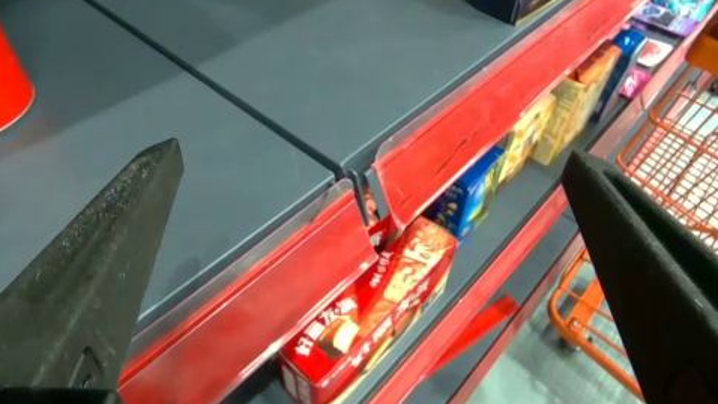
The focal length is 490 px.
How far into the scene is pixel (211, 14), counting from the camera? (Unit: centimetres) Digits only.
33.2
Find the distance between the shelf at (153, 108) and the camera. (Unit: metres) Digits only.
0.266
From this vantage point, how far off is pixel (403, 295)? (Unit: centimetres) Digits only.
55.1
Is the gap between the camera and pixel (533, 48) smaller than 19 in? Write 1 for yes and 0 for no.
1
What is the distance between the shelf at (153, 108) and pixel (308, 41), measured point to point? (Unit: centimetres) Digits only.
10.6
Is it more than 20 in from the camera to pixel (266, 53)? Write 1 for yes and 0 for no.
0
